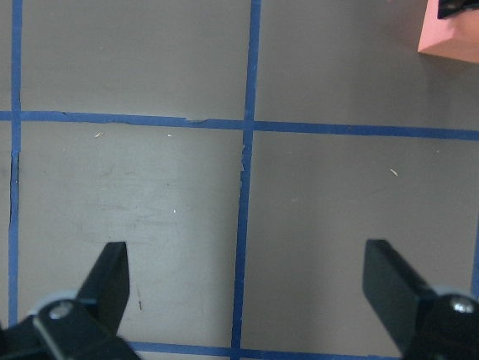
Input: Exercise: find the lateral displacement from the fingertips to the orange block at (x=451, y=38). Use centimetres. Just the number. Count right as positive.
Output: 18.0
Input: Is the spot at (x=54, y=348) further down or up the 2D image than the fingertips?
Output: down
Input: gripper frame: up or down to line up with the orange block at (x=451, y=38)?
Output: up
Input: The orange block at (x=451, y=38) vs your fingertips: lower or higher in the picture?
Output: higher
